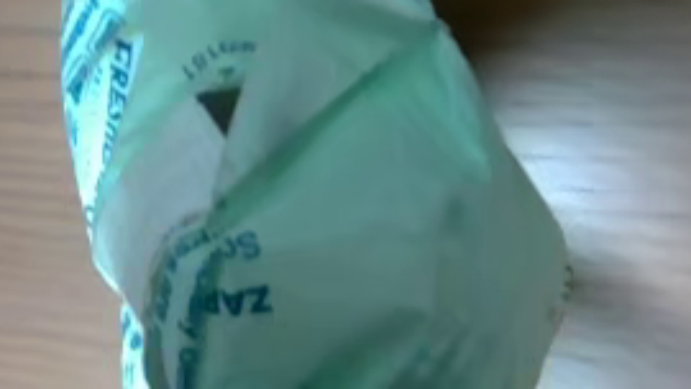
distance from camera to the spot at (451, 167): 6.6 cm.
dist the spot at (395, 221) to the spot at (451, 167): 0.7 cm.
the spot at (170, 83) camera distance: 6.5 cm.
